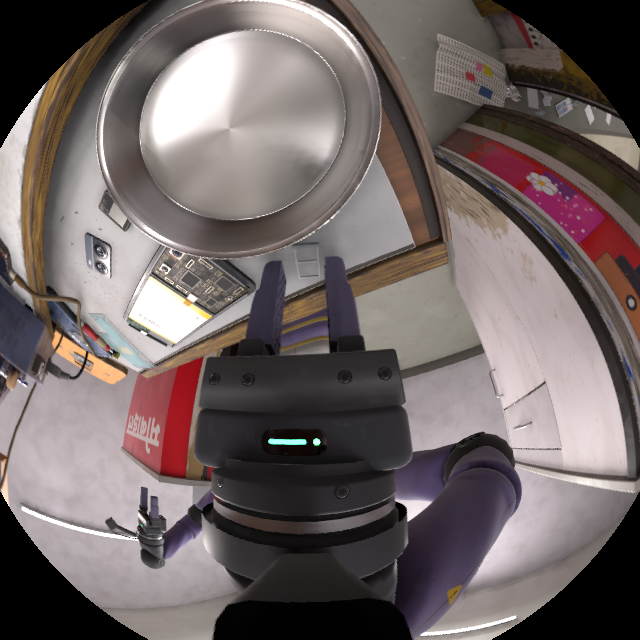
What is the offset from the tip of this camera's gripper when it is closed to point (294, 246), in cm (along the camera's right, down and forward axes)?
(-0.6, -1.3, -0.4)

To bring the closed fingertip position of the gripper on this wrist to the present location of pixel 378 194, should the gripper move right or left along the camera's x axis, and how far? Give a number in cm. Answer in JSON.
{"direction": "right", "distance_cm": 3.9}

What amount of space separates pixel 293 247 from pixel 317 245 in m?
0.014

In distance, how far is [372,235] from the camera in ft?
0.390

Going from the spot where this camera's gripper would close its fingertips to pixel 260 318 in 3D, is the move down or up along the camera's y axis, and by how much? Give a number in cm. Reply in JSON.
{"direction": "down", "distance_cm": 3.0}

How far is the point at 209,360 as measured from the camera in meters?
0.072

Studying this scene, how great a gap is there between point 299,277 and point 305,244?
0.091ft

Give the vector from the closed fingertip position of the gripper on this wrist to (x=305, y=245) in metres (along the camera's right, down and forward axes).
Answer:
(0.001, -0.013, -0.005)

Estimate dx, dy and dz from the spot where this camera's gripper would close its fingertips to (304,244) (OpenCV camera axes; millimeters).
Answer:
(0, -14, -5)

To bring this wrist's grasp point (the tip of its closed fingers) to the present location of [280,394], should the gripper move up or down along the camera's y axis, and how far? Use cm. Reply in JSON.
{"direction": "down", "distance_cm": 5.3}

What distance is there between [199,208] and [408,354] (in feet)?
6.532

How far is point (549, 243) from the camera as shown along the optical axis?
220 mm

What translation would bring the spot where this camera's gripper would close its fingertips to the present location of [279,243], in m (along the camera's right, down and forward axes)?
(-0.008, -0.003, -0.037)

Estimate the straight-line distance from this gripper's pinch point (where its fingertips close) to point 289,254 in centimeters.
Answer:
1.4

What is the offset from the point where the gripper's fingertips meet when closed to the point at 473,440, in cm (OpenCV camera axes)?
(16.2, 15.0, 3.0)

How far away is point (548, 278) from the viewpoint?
0.251m

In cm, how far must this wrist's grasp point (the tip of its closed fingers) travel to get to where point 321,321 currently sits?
42.2

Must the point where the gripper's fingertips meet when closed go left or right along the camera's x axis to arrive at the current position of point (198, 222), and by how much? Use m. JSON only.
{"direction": "left", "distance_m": 0.052}

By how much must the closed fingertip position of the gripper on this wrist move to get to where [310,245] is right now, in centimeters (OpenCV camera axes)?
(0.4, -1.3, -0.4)

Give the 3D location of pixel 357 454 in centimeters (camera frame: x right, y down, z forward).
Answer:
(1.0, 3.7, 5.2)
